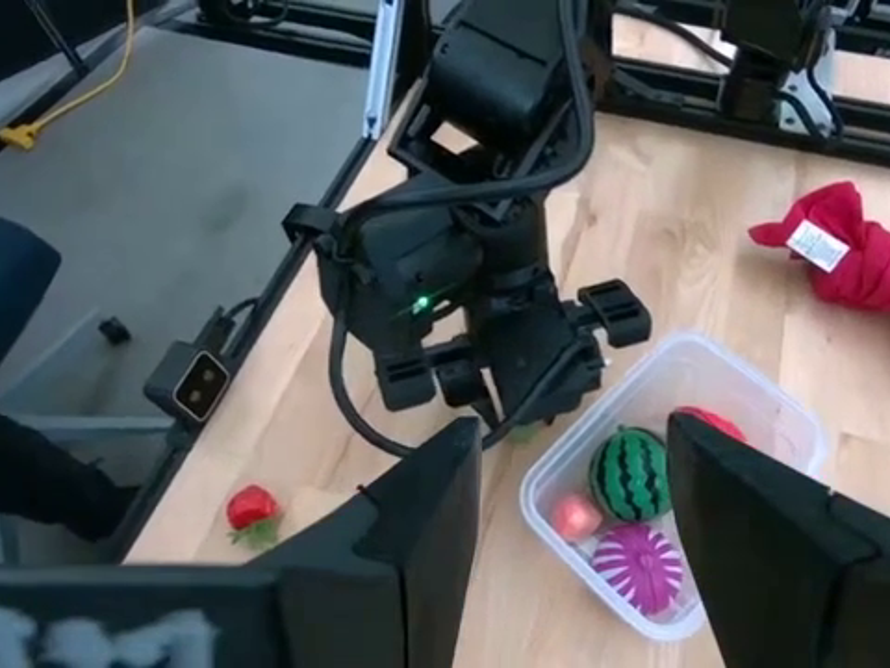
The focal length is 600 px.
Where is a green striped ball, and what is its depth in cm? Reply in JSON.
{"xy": [629, 464], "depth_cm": 37.8}
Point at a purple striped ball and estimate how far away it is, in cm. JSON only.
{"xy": [636, 557], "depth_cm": 36.5}
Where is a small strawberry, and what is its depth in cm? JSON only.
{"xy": [254, 511], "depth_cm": 39.9}
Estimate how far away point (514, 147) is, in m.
0.278
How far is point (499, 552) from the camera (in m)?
0.410
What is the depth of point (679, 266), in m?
0.537
